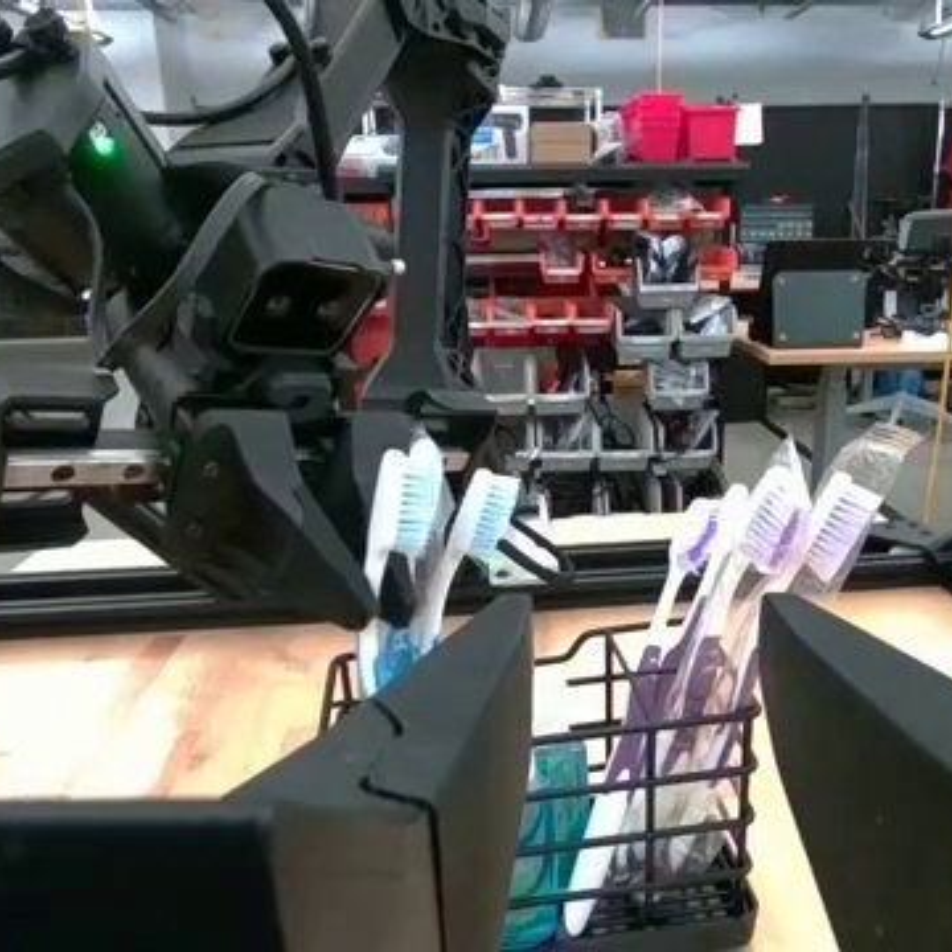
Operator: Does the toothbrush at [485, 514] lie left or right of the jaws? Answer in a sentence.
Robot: Relative to the gripper, the toothbrush at [485, 514] is on the left.
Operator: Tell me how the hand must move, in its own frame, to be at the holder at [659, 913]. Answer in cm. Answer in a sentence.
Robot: The hand-frame displacement from the fingertips to the holder at [659, 913] is 2.5 cm right, 20.7 cm down and 14.3 cm forward.
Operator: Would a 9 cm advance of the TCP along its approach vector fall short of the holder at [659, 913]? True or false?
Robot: True.
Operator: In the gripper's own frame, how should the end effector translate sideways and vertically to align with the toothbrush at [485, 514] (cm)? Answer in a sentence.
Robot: Aligning the claw with the toothbrush at [485, 514] in the gripper's frame takes 3.6 cm left and 5.4 cm down.
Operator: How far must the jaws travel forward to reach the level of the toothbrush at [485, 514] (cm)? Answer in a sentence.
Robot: To be level with the toothbrush at [485, 514], the gripper must still advance 16.4 cm.
